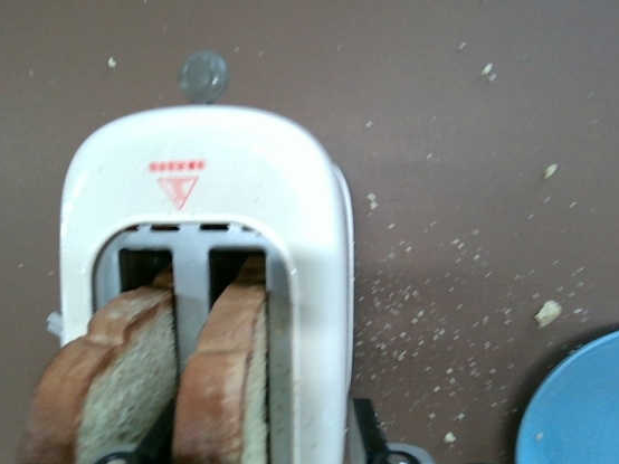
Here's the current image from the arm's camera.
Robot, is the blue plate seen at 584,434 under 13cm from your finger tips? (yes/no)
No
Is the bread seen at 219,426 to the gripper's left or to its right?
Left!
